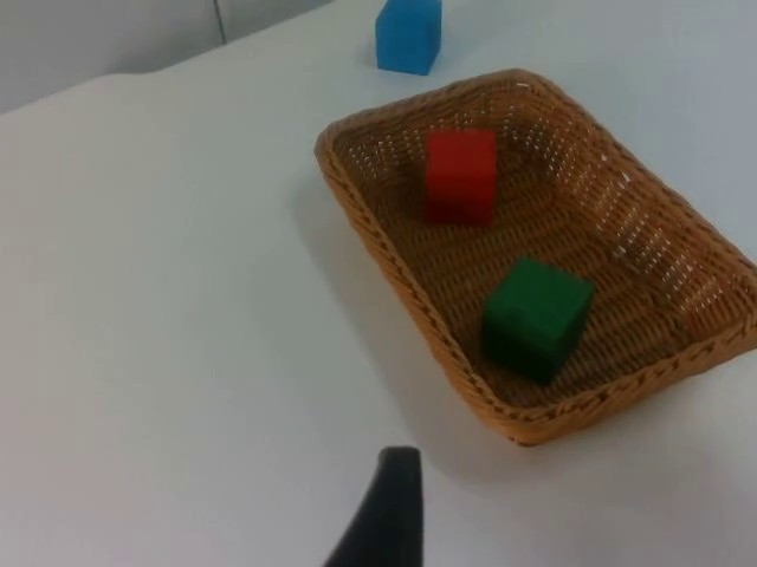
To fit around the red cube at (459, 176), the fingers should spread 0.051 m.
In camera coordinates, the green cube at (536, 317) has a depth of 0.421 m.
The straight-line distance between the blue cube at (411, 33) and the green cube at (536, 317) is 0.351 m.
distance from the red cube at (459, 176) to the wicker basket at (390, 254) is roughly 0.091 m
